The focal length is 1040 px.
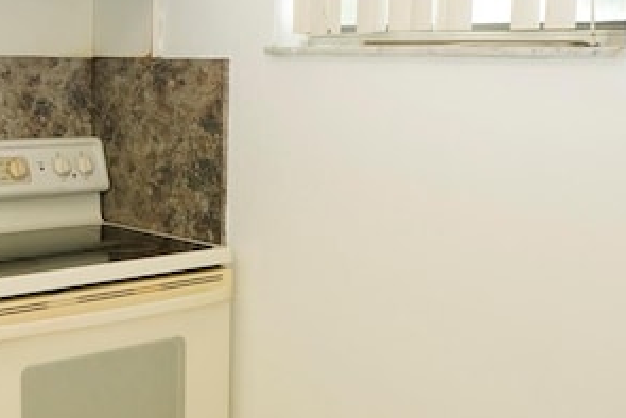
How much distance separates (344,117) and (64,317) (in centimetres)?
80

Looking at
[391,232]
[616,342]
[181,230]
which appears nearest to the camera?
[616,342]

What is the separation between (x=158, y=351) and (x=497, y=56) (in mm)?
1113

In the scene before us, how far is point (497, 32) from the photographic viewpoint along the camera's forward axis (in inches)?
85.7

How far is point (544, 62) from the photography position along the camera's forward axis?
2044mm

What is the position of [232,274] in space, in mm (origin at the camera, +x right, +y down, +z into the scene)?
(-214, 174, 2729)

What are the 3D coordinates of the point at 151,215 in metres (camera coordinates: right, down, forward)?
(-0.46, 0.02, 2.92)

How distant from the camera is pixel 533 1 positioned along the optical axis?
206cm

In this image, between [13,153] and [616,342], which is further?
[13,153]

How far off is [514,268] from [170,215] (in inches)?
42.8

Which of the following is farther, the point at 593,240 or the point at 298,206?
the point at 298,206

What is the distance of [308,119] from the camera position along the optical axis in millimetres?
2515

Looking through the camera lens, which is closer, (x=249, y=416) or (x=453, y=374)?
(x=453, y=374)

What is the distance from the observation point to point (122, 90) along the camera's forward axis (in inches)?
118

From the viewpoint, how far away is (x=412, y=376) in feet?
7.71

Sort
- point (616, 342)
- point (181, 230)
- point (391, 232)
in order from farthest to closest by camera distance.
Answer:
1. point (181, 230)
2. point (391, 232)
3. point (616, 342)

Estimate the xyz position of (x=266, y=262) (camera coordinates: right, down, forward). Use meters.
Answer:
(-0.12, 0.14, 2.67)

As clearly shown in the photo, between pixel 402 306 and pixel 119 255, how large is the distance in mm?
724

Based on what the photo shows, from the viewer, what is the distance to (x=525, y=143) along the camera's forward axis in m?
2.10

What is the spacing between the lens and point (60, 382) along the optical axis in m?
2.39

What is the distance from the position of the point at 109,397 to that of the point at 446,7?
1209 millimetres

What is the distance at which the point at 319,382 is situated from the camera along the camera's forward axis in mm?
2557

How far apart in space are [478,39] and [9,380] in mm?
1269
